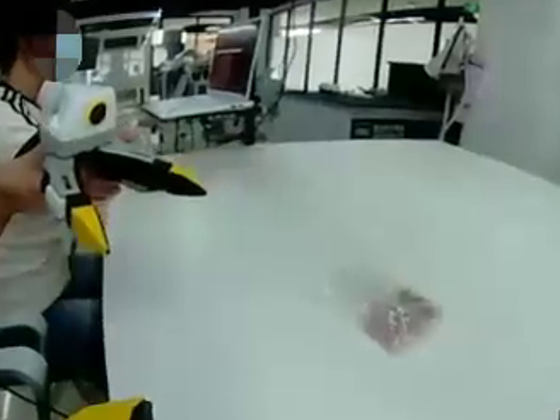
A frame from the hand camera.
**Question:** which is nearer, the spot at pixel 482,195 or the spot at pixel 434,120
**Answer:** The spot at pixel 482,195.

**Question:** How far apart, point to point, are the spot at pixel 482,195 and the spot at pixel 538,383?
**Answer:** About 589 mm.

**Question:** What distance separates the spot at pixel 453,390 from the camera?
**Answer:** About 241 mm.

